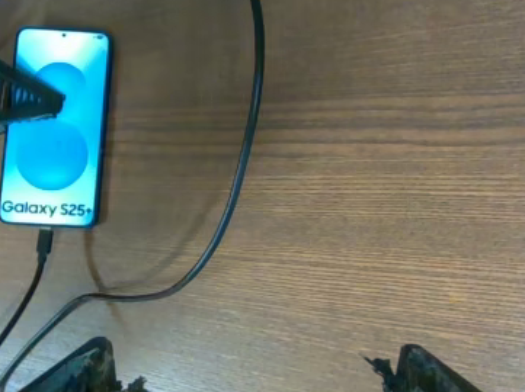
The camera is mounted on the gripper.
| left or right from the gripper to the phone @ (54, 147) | Left |
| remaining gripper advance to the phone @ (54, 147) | 27.7 centimetres |
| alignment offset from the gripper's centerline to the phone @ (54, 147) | Left by 16.2 centimetres, down by 4.9 centimetres |
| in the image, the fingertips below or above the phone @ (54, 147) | Below |
